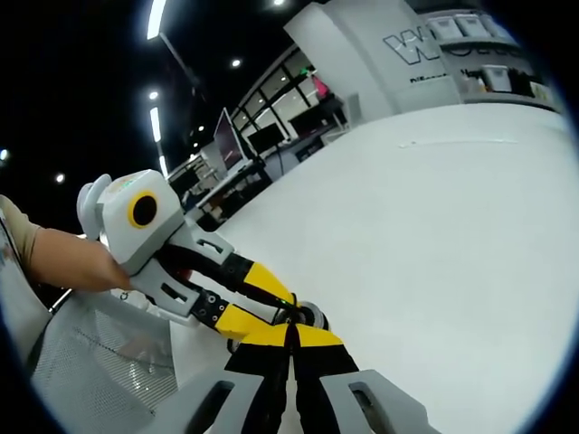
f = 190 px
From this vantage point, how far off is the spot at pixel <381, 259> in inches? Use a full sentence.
The photo places the spot at pixel <381, 259> at a depth of 6.3 inches.
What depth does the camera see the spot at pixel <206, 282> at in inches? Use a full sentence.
The photo places the spot at pixel <206, 282> at a depth of 12.2 inches.
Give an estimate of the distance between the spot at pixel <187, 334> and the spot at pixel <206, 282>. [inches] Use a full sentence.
Going straight from the spot at pixel <187, 334> to the spot at pixel <206, 282> covers 4.5 inches.
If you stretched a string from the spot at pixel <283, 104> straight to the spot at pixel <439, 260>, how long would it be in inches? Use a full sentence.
The distance from the spot at pixel <283, 104> to the spot at pixel <439, 260> is 159.3 inches.
